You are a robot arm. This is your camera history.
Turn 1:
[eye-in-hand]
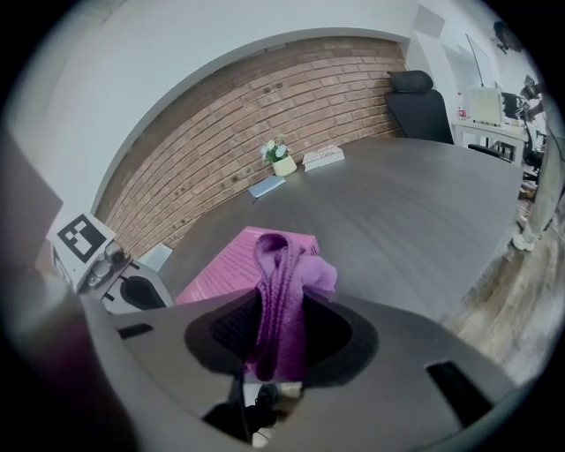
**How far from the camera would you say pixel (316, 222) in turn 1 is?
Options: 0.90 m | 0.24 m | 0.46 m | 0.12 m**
0.24 m

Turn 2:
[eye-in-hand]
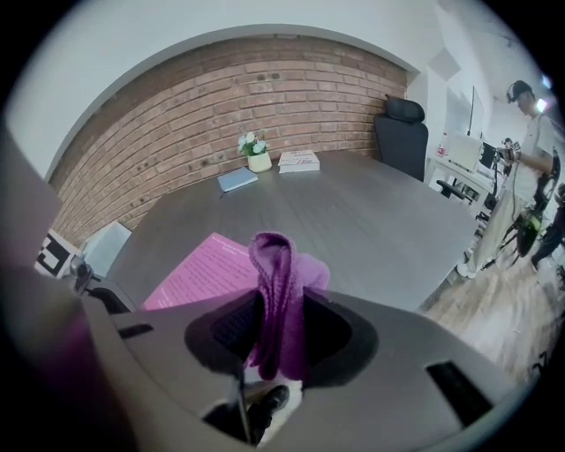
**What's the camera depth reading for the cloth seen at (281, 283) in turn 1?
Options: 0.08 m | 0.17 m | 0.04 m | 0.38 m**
0.08 m

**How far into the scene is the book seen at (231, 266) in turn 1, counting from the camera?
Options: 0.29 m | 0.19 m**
0.19 m

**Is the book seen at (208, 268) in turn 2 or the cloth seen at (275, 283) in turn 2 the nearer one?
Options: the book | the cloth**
the cloth

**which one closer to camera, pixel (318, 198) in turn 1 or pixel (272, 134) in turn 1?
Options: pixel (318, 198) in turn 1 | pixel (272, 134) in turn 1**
pixel (318, 198) in turn 1

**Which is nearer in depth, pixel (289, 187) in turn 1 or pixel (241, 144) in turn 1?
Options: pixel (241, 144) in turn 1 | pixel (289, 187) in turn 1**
pixel (289, 187) in turn 1

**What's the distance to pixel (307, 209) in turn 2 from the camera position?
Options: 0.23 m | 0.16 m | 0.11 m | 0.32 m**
0.32 m

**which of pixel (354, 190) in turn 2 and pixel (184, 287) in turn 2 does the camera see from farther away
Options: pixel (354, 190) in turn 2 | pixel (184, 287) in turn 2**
pixel (354, 190) in turn 2

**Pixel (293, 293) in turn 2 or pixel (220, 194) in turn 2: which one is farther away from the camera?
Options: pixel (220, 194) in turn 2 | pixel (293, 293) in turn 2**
pixel (220, 194) in turn 2

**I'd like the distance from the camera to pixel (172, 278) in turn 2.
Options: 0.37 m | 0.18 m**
0.18 m

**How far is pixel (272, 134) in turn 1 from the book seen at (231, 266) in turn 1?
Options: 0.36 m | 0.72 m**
0.72 m

